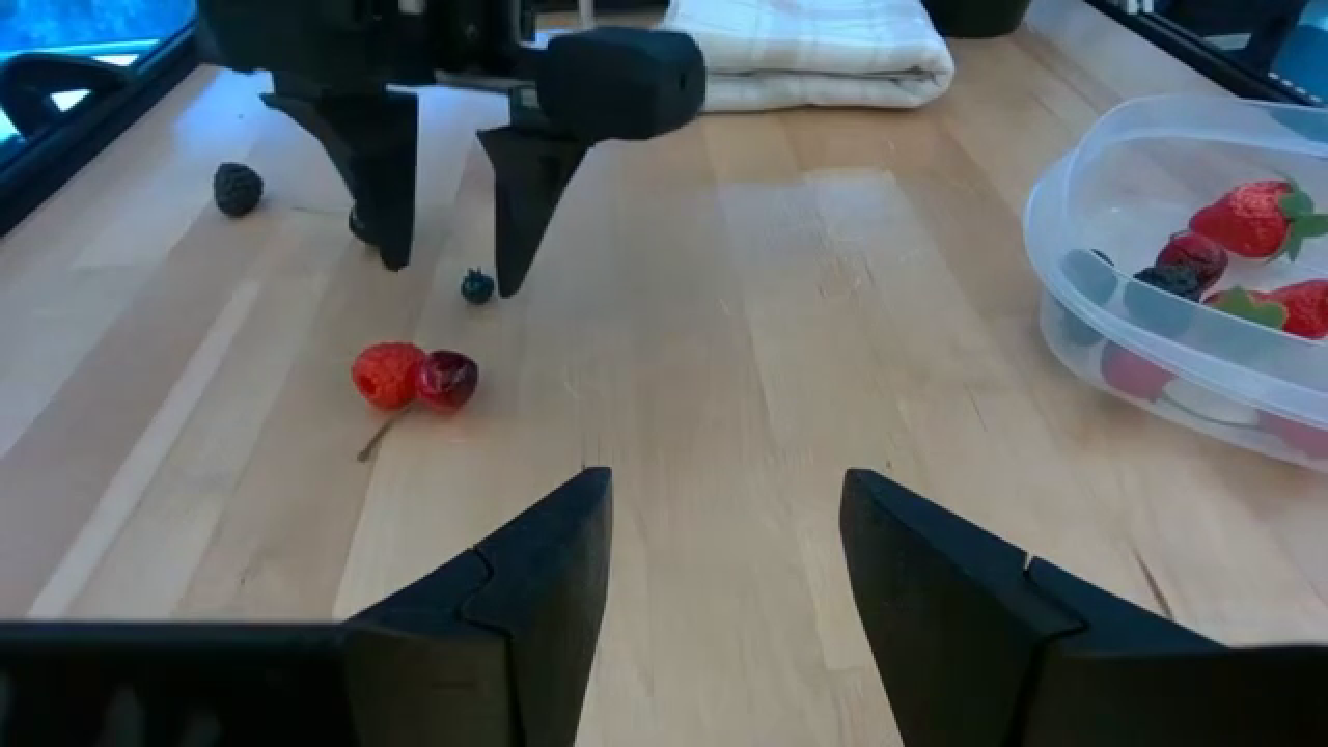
Would the red cherry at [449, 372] be too wide for fingers opened to 1 cm?
Yes.
hey, in this photo is the dark berry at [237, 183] on the left or right side of the red cherry?
Left.
In the image, should the red cherry move up or down to reach the dark berry?
Up.
